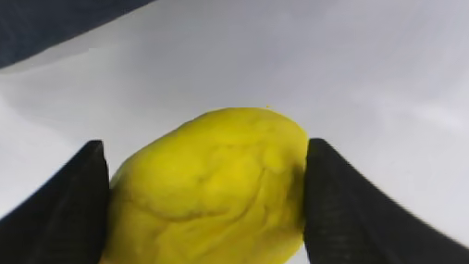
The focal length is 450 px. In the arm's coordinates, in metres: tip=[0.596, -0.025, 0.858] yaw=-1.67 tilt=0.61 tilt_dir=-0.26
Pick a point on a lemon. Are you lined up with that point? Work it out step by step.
Lemon: pixel (207, 214)
Where the gripper would land if lowered straight down: (204, 171)
Error right in the image ≈ -0.001 m
Error up in the image ≈ -0.009 m
Image right, in the arm's axes = (cos(yaw), sin(yaw)) = (cos(-1.67), sin(-1.67)) = (-0.099, -0.995)
Image up, in the arm's axes = (-sin(yaw), cos(yaw)) = (0.995, -0.099)
Move = error right × image right + error up × image up = -0.001 × (-0.099, -0.995) + (-0.009) × (0.995, -0.099) = (-0.009, 0.002) m
Target = tip + move = (0.596, -0.025) + (-0.009, 0.002) = (0.587, -0.023) m
Length of the move = √((-0.009)² + 0.002²) = 0.009 m
Lined up (within 0.02 m)? 0.009 < 0.02, so yes
